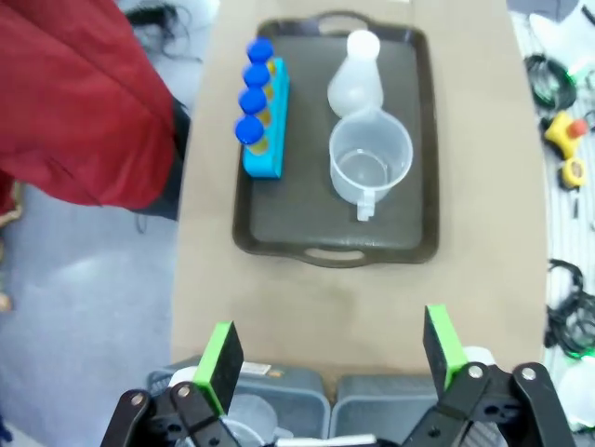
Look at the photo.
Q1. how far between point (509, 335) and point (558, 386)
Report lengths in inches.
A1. 11.9

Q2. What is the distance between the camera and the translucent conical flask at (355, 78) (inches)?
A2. 15.6

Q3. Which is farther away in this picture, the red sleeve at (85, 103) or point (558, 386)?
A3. point (558, 386)

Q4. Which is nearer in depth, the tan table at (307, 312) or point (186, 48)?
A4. tan table at (307, 312)

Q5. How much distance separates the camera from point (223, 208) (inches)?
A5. 19.5

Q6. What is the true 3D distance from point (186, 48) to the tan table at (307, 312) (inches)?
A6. 65.0

